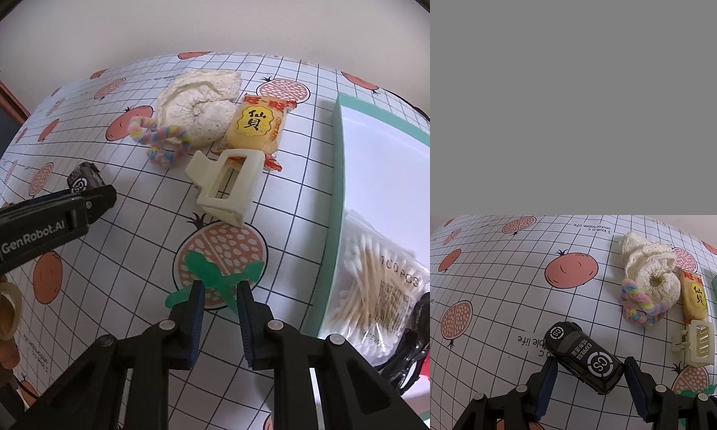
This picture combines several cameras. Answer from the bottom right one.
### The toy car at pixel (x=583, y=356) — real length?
6.8 centimeters

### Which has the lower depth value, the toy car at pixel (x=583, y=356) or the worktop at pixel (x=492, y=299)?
the toy car

